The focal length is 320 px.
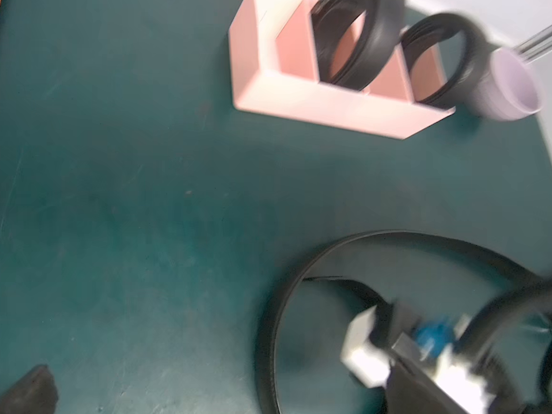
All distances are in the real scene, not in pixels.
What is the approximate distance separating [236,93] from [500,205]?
0.461m

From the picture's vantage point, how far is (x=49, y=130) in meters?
0.262

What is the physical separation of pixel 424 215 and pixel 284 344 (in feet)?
0.907

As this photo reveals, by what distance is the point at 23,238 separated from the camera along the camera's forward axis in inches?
9.04

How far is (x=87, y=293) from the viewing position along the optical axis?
0.805ft

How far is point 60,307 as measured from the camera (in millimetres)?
232

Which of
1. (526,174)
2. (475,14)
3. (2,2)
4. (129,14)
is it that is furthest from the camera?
(475,14)

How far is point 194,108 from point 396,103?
236mm

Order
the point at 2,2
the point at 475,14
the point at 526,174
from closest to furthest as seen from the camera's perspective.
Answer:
1. the point at 2,2
2. the point at 526,174
3. the point at 475,14

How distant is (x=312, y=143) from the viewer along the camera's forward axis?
0.423m

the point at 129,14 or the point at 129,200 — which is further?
the point at 129,14

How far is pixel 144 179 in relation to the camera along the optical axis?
0.975ft

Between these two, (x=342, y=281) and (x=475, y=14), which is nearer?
(x=342, y=281)

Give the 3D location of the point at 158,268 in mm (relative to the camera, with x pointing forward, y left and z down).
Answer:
(283, 111, 54)

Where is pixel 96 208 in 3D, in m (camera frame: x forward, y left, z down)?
(0.267, 0.166, 0.001)

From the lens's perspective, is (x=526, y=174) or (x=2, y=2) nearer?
(x=2, y=2)

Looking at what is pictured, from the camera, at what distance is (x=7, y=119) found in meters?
0.245

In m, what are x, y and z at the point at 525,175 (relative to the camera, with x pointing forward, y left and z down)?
(0.647, -0.413, -0.050)

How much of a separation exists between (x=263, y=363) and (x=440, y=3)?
2.208ft

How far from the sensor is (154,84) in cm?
33.1

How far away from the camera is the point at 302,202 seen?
0.391 metres

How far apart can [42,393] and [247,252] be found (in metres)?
0.261

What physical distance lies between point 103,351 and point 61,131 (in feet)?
0.627
